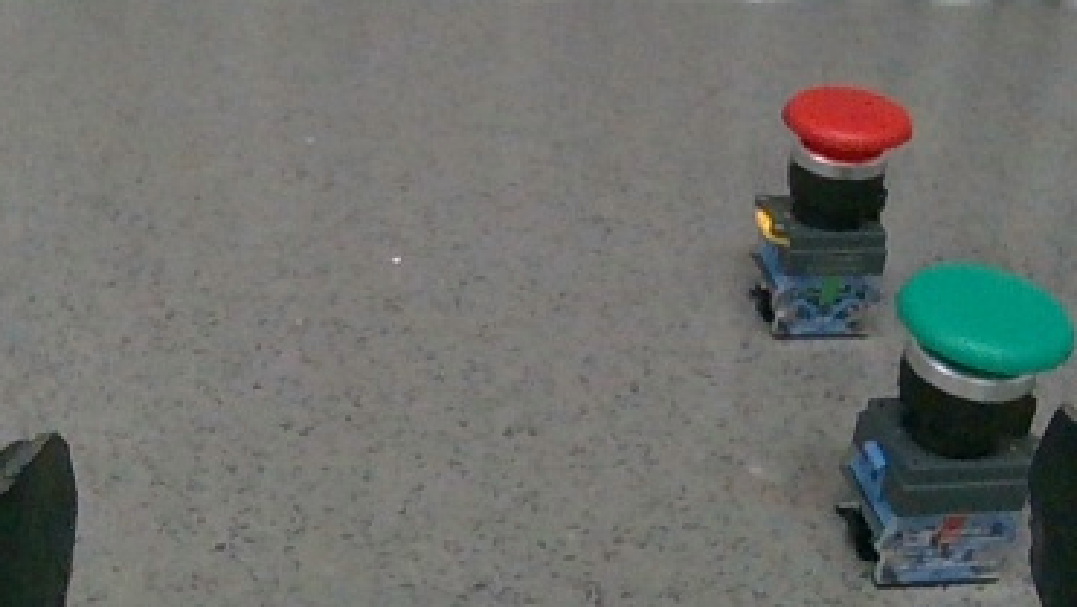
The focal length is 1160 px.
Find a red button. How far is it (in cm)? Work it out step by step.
Location: (849, 126)
Edges: (788, 124), (910, 124)
Size in the image = 910 − 788 = 122 px
Physical size ≈ 3.6 cm
Distance = focal length × physical size ÷ size in the image = 1160 × 3.6 ÷ 122 = 34.2 cm
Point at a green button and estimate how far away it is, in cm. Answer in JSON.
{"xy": [979, 318], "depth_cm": 26.0}
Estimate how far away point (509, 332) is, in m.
0.380
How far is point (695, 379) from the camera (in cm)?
35.8
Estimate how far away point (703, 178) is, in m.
0.474
